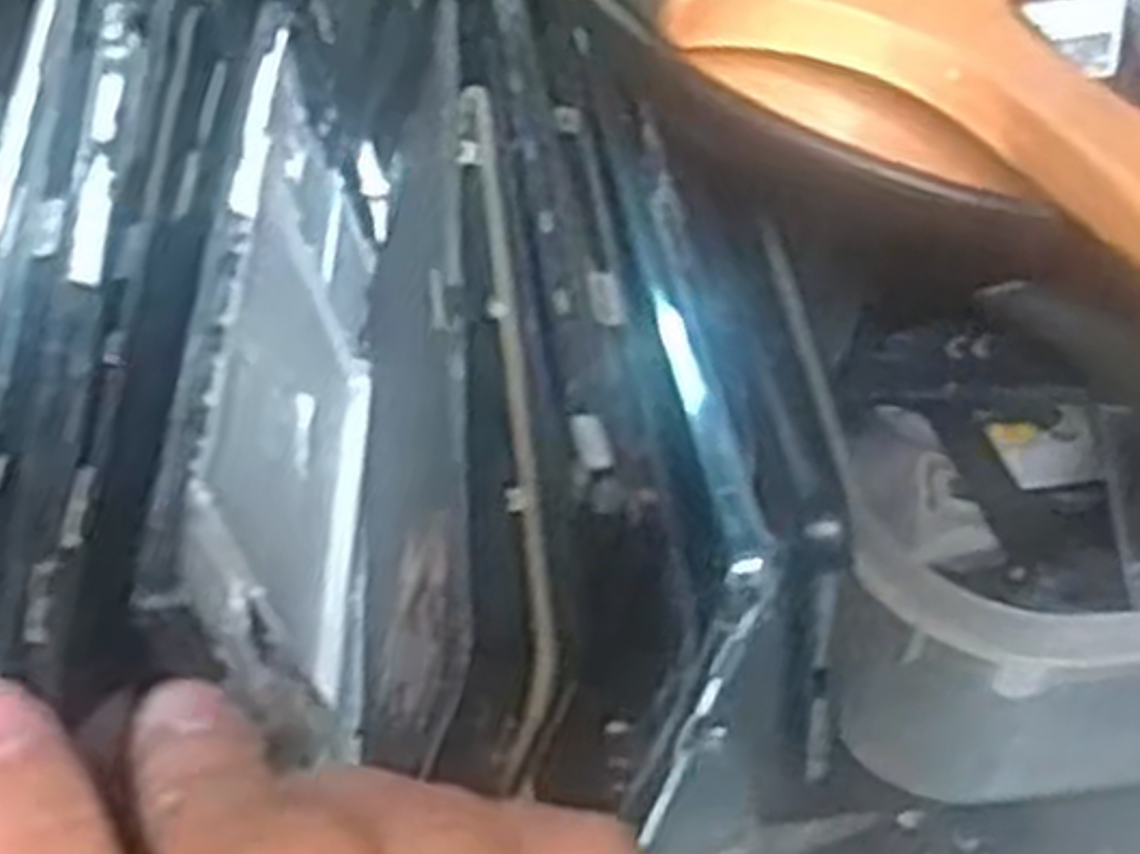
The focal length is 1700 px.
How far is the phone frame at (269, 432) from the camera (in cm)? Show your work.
Endpoints: (279, 17), (251, 704)
Real size: about 12.8 cm
Apparent size = sqrt((279 - 251)^2 + (704 - 17)^2) = 688 px
Distance from the camera = focal length * real size / apparent size = 1700 * 12.8 / 688 = 31.6 cm
